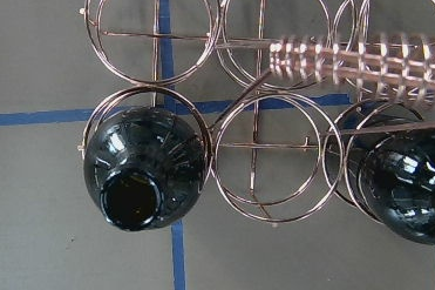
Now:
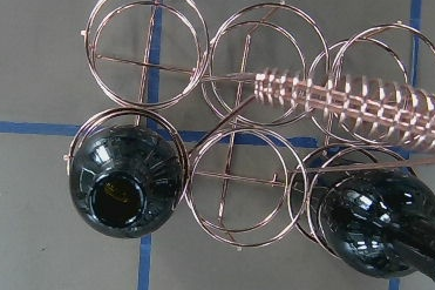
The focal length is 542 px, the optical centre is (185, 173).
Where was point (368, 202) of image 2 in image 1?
[413, 163]
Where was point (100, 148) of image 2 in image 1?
[113, 136]
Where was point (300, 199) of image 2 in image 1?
[337, 162]
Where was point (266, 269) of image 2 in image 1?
[306, 238]
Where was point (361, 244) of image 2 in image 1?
[409, 211]
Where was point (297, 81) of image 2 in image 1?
[320, 48]
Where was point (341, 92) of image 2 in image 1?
[376, 55]
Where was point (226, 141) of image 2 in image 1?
[251, 109]
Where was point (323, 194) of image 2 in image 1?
[361, 157]
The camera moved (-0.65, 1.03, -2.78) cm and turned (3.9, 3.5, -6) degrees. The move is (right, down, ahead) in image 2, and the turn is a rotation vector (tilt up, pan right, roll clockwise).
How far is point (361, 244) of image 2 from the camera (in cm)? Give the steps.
In image 1: (409, 211)
Lens distortion: small
With the camera's turn undone = (409, 211) rotated by (-3.9, -3.5, 6) degrees = (366, 268)
Disparity in y = 268 - 244 = 24 px
Pixels from centre = 268 - 173 = 95 px
Depth = (focal length * move down - pixels from centre * move ahead) / disparity = (542 * 1.03 - 95 * (-2.78)) / 24 = (558.26 - (-264.1)) / 24 = 822.36 / 24 = 34.3 cm
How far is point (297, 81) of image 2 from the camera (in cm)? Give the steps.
In image 1: (320, 48)
Lens distortion: small
With the camera's turn undone = (320, 48) rotated by (-3.9, -3.5, 6) degrees = (294, 100)
Disparity in y = 100 - 81 = 19 px
Pixels from centre = 100 - 173 = -73 px
Depth = (focal length * move down - pixels from centre * move ahead) / disparity = (542 * 1.03 - (-73) * (-2.78)) / 19 = (558.26 - 202.94) / 19 = 355.32 / 19 = 18.7 cm
